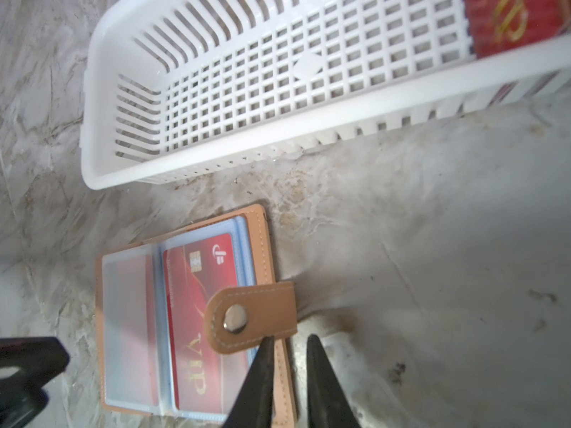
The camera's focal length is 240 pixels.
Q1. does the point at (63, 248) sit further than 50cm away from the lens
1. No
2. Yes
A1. 1. No

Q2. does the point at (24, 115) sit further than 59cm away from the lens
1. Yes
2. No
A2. 2. No

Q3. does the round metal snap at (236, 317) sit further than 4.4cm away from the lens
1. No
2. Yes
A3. 2. Yes

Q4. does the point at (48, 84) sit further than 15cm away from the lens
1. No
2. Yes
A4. 2. Yes

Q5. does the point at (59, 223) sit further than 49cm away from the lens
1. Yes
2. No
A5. 2. No

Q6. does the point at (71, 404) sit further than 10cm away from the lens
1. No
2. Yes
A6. 2. Yes

